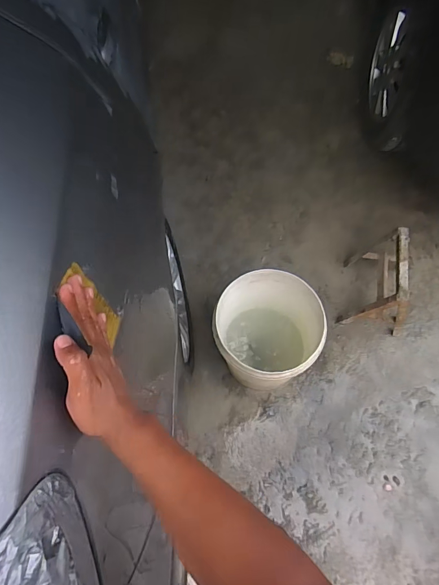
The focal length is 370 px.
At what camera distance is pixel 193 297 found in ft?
4.808

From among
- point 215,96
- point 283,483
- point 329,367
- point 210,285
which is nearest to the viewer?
point 283,483

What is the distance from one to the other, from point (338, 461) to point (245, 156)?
1330mm

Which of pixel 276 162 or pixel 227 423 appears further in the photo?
pixel 276 162

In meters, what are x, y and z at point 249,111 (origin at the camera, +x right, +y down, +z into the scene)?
(0.147, -0.899, 1.834)

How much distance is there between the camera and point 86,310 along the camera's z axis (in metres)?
0.424

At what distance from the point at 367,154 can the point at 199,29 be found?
1.021 m

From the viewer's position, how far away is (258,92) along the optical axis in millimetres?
1856

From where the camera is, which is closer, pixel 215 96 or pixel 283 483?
pixel 283 483

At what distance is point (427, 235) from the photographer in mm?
1513

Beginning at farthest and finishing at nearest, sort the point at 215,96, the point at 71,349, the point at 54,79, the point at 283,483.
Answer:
the point at 215,96, the point at 283,483, the point at 54,79, the point at 71,349

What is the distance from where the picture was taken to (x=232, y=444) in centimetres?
124.2

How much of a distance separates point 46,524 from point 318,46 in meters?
2.209

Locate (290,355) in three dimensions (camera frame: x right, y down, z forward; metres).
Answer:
(0.242, 0.214, 1.253)

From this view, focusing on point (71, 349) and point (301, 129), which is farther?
point (301, 129)

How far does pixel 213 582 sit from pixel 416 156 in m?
1.569

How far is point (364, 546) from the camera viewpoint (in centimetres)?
113.9

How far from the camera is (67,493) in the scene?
0.359 meters

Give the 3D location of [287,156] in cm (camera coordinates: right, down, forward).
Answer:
(31.1, -62.3, 168.8)

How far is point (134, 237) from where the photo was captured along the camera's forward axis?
620 millimetres

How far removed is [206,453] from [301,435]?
33.1cm

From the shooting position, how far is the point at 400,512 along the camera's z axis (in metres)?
1.173

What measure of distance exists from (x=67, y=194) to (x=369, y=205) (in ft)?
4.783
